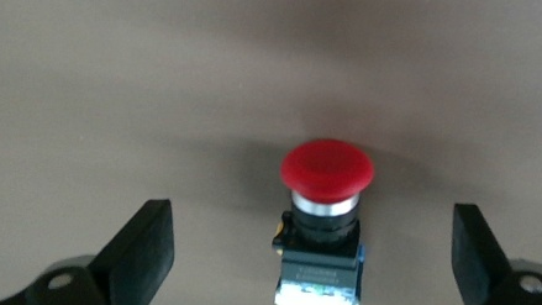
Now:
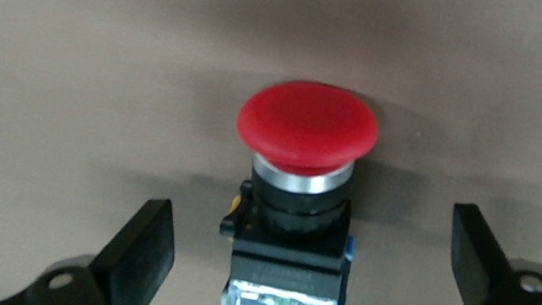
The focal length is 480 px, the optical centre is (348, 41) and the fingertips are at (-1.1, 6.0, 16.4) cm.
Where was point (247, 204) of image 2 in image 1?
[288, 227]
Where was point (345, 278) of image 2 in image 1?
[359, 273]
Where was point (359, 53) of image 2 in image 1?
[358, 117]
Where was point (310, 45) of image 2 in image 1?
[323, 114]
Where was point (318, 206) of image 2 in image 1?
[337, 224]
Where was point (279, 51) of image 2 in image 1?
[302, 119]
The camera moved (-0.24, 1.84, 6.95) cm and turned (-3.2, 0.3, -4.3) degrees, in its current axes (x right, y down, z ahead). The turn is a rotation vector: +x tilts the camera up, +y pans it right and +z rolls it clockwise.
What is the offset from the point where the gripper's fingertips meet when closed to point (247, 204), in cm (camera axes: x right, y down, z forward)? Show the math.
Match in image 1: (288, 227)
Lens distortion: small
With the camera's turn undone = (288, 227) rotated by (3.2, -0.3, 4.3) degrees = (274, 192)
Shift in x = 274 - 247 = 27 px
Pixels from centre = 274 - 348 = -74 px
Depth = (focal length * move right - pixels from centre * move ahead) / shift = (480 * (-0.24) - (-74) * 6.95) / 27 = (-115.2 - (-514.3)) / 27 = 399.1 / 27 = 14.8 cm
Right of the camera = (x - centre x) * depth / focal length = (247 - 348) * 14.8 / 480 = -3.1 cm
Down from the camera = (y - centre y) * depth / focal length = (204 - 41) * 14.8 / 480 = 5.0 cm
Offset = (right, down, depth) - fingertips = (-3.1, 5.0, 14.8) - (-1.1, 6.0, 16.4) = (-2.0, -1.0, -1.6) cm
Is that point where the fingertips would close? maybe
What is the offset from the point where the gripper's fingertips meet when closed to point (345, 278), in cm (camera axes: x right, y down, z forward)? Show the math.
Match in image 1: (359, 273)
Lens distortion: small
With the camera's turn undone = (359, 273) rotated by (3.2, -0.3, 4.3) degrees = (340, 241)
Shift in y = 241 - 278 = -37 px
Pixels from centre = 241 - 41 = 200 px
Depth = (focal length * move down - pixels from centre * move ahead) / shift = (480 * 1.84 - 200 * 6.95) / (-37) = (883.2 - 1390) / (-37) = -506.8 / (-37) = 13.7 cm
Right of the camera = (x - centre x) * depth / focal length = (345 - 348) * 13.7 / 480 = -0.1 cm
Down from the camera = (y - centre y) * depth / focal length = (278 - 41) * 13.7 / 480 = 6.8 cm
Offset = (right, down, depth) - fingertips = (-0.1, 6.8, 13.7) - (-1.1, 6.0, 16.4) = (1.0, 0.8, -2.7) cm
Is that point where the fingertips would close? maybe
